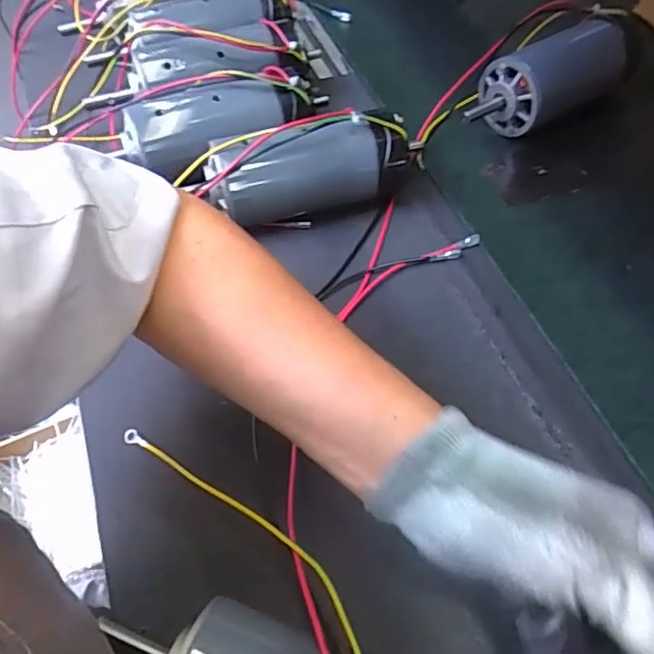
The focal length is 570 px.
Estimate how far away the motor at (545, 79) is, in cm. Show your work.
Opposite edges: (466, 115), (625, 35)
Actual size ≈ 18.1 cm
Apparent size = √((625 − 466)² + (115 − 35)²) = 178 px
Distance = focal length × actual size ÷ apparent size = 570 × 18.1 ÷ 178 = 58.0 cm
